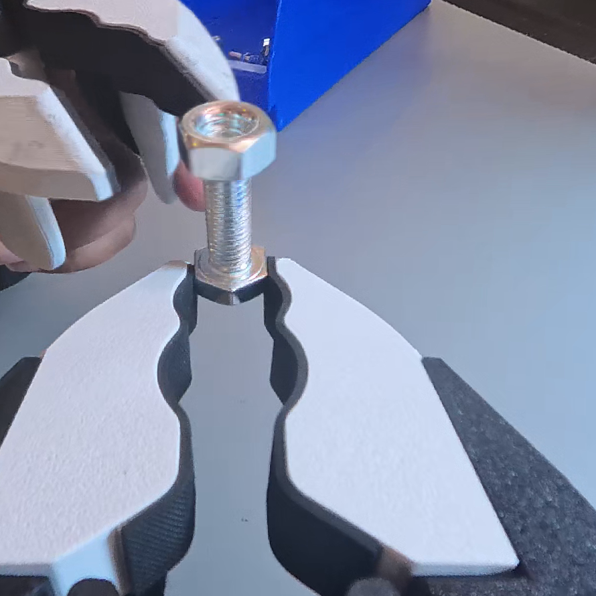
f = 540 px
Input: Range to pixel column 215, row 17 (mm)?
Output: 556 mm
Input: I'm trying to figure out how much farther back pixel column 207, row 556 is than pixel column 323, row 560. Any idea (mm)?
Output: 121 mm
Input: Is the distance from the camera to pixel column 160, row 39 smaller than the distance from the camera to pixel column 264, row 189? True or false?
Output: true
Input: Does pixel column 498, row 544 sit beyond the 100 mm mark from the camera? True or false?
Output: false
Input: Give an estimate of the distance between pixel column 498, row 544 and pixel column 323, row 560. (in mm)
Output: 21 mm
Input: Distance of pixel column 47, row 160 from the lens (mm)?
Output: 94 mm
